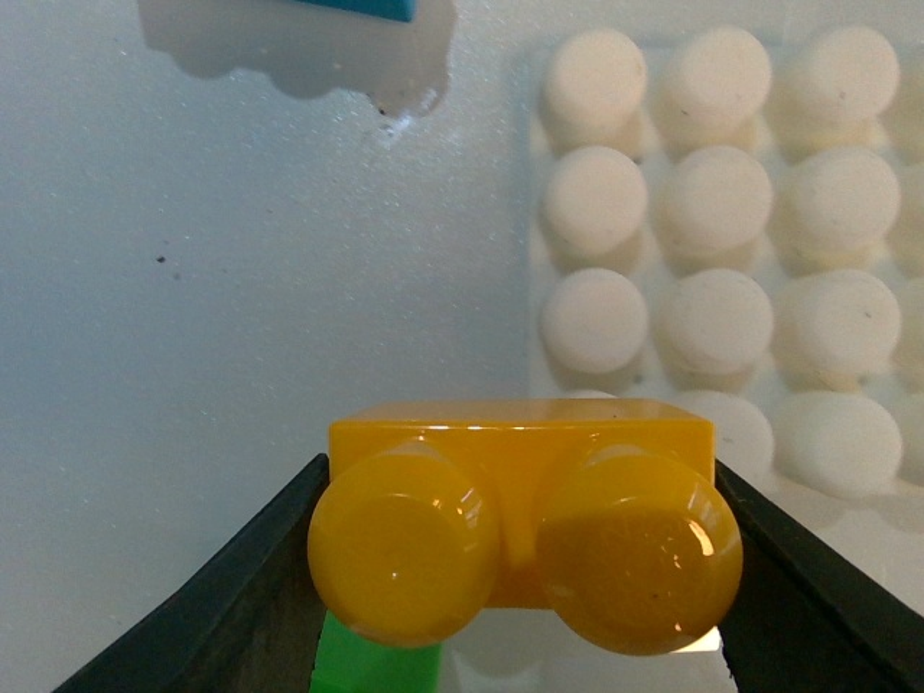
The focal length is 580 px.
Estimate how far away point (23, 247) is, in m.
0.177
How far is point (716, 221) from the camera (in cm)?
14.4
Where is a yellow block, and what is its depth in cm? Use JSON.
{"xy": [579, 508], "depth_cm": 7.3}
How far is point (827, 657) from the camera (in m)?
0.066
